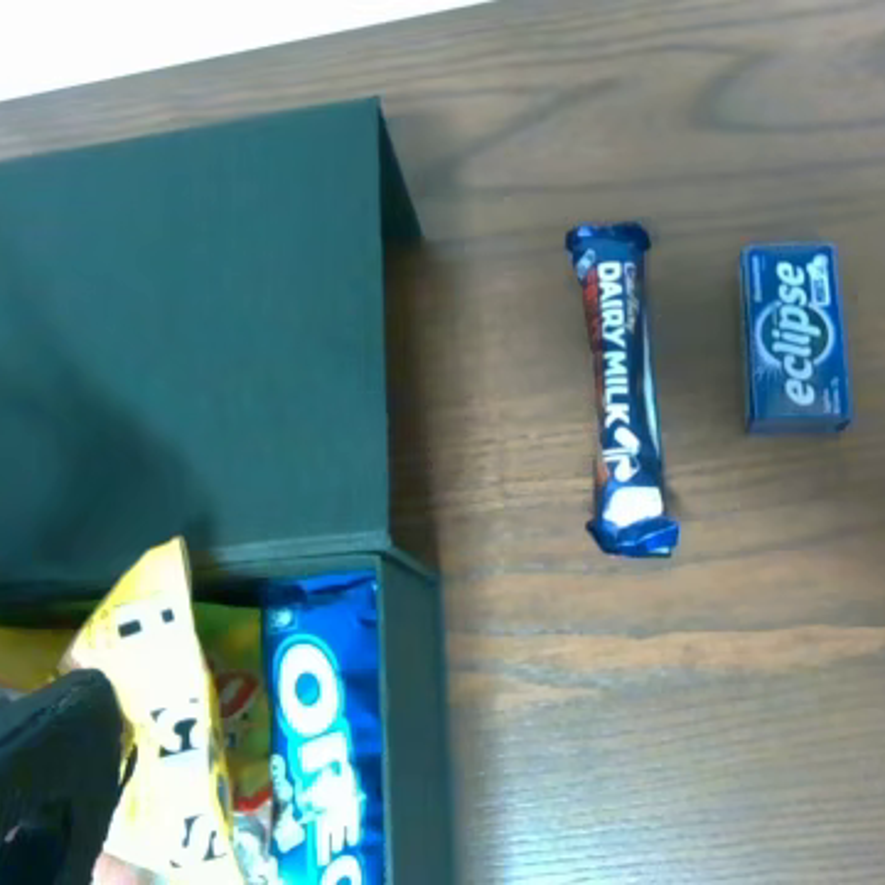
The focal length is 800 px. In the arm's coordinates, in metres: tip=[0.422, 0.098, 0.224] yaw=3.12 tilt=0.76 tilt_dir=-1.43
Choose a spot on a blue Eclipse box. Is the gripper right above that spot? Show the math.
Blue Eclipse box: pixel (795, 342)
Spot straight below the gripper: (589, 712)
Offset right in the picture ≈ 0.087 m
Offset up in the picture ≈ 0.141 m
Picture right, in the arm's axes = (cos(yaw), sin(yaw)) = (cos(3.12), sin(3.12)) = (-1.000, 0.022)
Picture up, in the arm's axes = (-sin(yaw), cos(yaw)) = (-0.022, -1.000)
Move = offset right × picture right + offset up × picture up = 0.087 × (-1.000, 0.022) + 0.141 × (-0.022, -1.000) = (-0.090, -0.139) m
Target = tip + move = (0.422, 0.098) + (-0.090, -0.139) = (0.332, -0.041) m
Length of the move = √((-0.090)² + (-0.139)²) = 0.166 m
Lined up (within 0.02 m)? 0.166 ≥ 0.02, so no
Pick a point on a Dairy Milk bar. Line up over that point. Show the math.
Dairy Milk bar: pixel (625, 389)
Spot straight below the gripper: (589, 712)
Offset right in the picture ≈ 0.019 m
Offset up in the picture ≈ 0.121 m
Picture right, in the arm's axes = (cos(yaw), sin(yaw)) = (cos(3.12), sin(3.12)) = (-1.000, 0.022)
Picture up, in the arm's axes = (-sin(yaw), cos(yaw)) = (-0.022, -1.000)
Move = offset right × picture right + offset up × picture up = 0.019 × (-1.000, 0.022) + 0.121 × (-0.022, -1.000) = (-0.022, -0.121) m
Target = tip + move = (0.422, 0.098) + (-0.022, -0.121) = (0.400, -0.023) m
Length of the move = √((-0.022)² + (-0.121)²) = 0.123 m
Lined up to begin with (within 0.02 m)? 0.123 ≥ 0.02, so no
